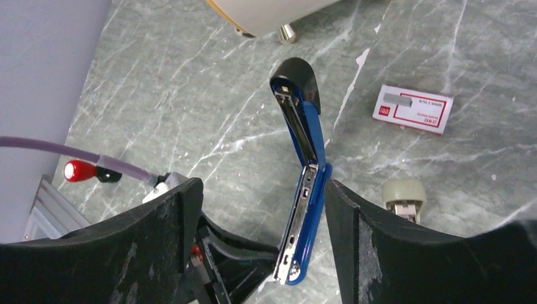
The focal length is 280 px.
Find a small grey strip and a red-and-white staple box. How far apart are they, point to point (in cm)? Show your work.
Small grey strip: pixel (397, 99), depth ≈ 28.4 cm
Red-and-white staple box: pixel (415, 107), depth ≈ 27.6 cm
Offset across the image ≈ 1.8 cm
Depth offset = 28.4 - 27.6 = 0.8 cm
Straight-line distance = sqrt(offset across the image^2 + depth offset^2) = sqrt(1.8^2 + 0.8^2) = 2.0 cm
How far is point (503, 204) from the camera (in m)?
0.253
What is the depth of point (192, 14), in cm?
43.6
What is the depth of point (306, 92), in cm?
19.6
